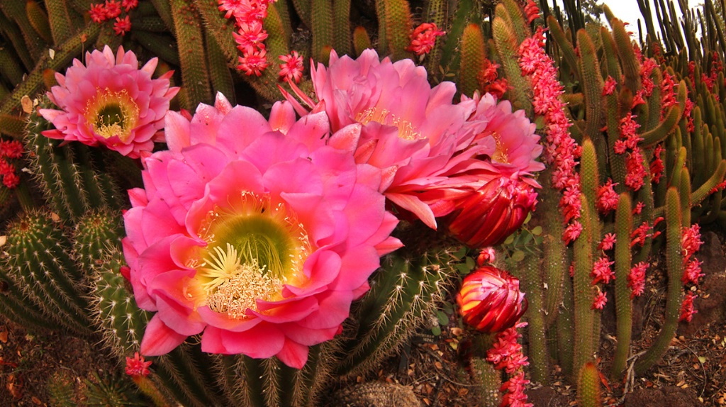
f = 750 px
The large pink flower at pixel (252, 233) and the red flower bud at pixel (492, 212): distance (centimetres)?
17.2 cm.
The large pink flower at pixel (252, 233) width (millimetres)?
178 mm.
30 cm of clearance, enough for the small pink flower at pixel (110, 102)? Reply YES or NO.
YES.
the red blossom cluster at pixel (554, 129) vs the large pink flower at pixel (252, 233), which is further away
The red blossom cluster.
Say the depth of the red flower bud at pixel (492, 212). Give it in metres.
0.533 m.
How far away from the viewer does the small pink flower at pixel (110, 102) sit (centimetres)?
80.5 cm.
